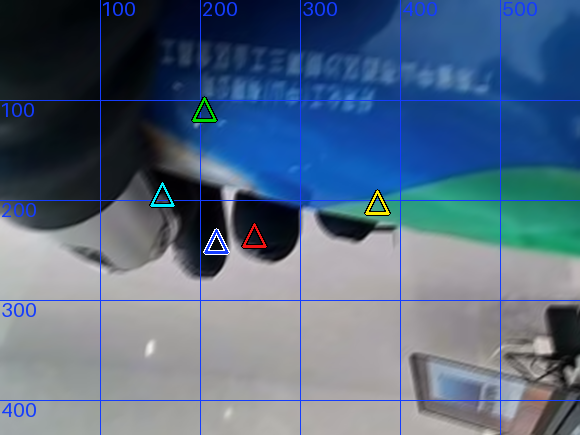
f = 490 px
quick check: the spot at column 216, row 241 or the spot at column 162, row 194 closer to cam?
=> spot at column 162, row 194
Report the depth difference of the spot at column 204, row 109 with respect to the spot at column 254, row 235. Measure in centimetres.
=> -6
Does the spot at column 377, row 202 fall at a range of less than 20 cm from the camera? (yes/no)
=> yes
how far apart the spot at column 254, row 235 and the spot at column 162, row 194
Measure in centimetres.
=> 4
